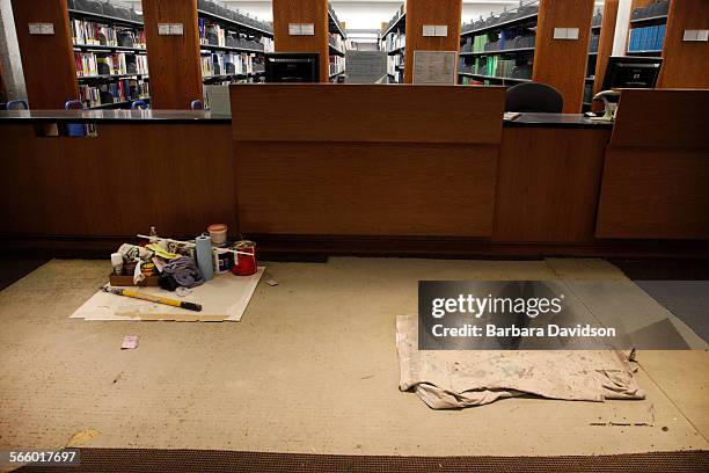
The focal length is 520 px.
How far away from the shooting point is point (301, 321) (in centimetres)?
243

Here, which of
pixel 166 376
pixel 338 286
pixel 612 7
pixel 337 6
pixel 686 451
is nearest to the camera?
pixel 686 451

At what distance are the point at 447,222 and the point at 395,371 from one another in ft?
4.42

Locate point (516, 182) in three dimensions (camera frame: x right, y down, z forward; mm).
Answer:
(976, -325, 3117)

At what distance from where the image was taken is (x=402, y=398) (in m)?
1.86

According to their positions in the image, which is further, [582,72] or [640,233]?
[582,72]

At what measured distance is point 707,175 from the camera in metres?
3.04

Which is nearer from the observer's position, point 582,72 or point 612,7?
point 582,72

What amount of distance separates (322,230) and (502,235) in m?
1.12

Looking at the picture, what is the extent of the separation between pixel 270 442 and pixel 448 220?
1.89 meters

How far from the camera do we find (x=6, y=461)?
1539 mm

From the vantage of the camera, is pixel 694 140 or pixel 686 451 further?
pixel 694 140

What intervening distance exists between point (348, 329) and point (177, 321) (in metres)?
0.80

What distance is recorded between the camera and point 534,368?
6.65ft

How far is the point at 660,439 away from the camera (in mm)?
1650

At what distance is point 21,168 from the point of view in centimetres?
319

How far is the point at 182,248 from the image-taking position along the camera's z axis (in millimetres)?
2910

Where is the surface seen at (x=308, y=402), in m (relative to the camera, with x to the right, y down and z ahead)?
(-0.16, 0.59, 1.83)

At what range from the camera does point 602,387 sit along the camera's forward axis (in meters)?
1.90

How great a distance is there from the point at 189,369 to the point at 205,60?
553 cm

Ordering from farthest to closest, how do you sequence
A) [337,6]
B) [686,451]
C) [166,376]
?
[337,6] → [166,376] → [686,451]

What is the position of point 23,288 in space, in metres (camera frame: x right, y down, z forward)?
(-1.78, 0.28, 2.77)

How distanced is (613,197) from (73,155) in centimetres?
328
